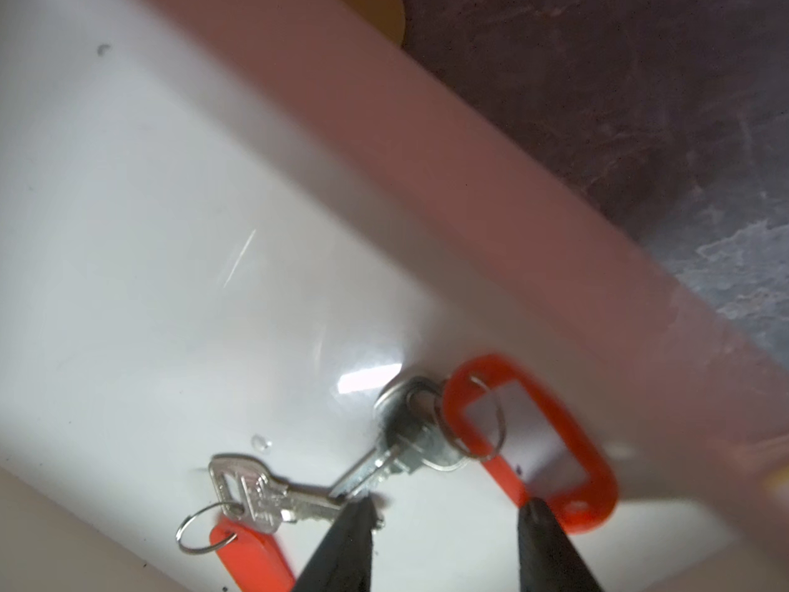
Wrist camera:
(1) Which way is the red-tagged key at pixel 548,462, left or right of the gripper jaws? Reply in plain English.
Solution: Relative to the gripper, the red-tagged key at pixel 548,462 is on the right.
